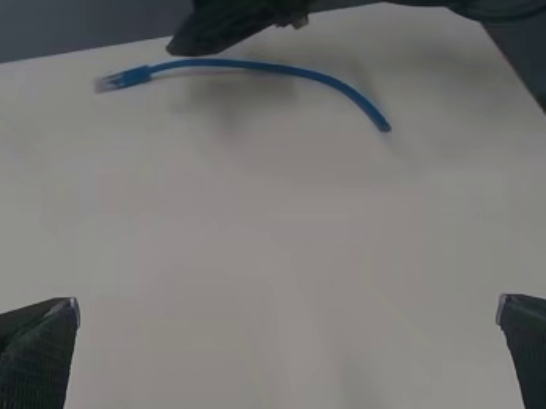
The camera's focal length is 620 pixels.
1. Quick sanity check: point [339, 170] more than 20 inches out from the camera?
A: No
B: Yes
A
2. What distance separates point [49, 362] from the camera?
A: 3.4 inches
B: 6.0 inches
A
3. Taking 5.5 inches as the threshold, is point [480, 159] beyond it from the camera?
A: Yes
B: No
A
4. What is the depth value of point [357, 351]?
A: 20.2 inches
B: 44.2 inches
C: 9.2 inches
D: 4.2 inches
C
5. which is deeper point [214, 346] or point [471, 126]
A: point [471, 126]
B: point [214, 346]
A
